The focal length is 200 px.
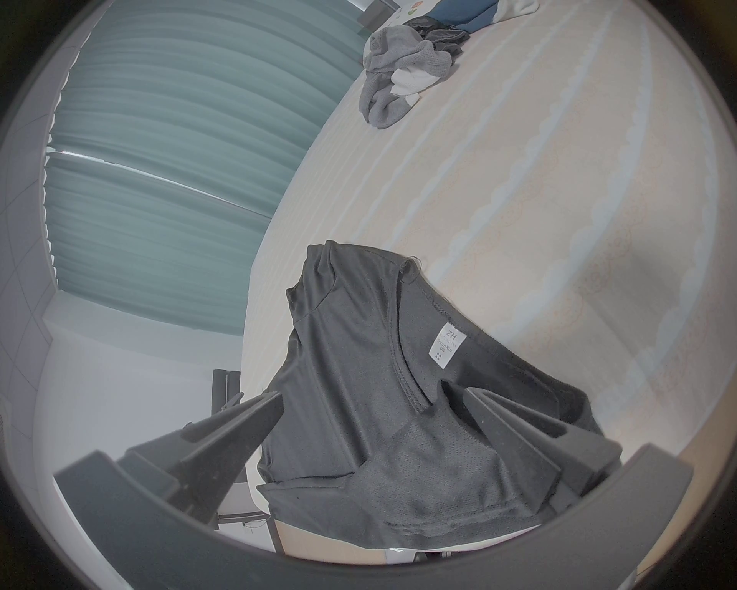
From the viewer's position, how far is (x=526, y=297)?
0.358ft

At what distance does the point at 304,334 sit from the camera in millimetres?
296

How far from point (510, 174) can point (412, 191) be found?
0.361ft

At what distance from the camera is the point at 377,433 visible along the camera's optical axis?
16.4 centimetres

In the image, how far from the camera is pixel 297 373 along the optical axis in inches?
12.45

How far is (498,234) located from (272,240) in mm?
1005

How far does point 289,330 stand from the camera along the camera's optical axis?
1.335ft

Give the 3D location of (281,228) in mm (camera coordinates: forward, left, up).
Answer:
(815, 387, 295)

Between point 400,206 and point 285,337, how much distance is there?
0.359 metres

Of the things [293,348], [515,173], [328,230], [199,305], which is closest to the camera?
[515,173]

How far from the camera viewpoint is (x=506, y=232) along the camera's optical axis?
127 mm

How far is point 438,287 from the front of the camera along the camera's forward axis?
16.4 centimetres

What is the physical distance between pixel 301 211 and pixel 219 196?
1.158 metres

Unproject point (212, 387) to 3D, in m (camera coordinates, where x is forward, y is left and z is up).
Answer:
(1.678, 1.670, -0.989)

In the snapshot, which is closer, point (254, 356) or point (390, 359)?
point (390, 359)

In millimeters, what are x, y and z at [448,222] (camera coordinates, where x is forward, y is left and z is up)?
(169, -74, 67)

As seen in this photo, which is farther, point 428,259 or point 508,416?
point 428,259

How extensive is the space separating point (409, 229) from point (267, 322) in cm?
54.6

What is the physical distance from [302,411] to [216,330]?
2.586m

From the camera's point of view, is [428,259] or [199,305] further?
[199,305]

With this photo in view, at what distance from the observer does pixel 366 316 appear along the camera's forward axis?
21.6 cm

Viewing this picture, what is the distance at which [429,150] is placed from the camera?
8.11 inches

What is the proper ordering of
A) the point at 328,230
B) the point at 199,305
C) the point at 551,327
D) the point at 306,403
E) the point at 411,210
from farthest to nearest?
the point at 199,305 → the point at 328,230 → the point at 306,403 → the point at 411,210 → the point at 551,327
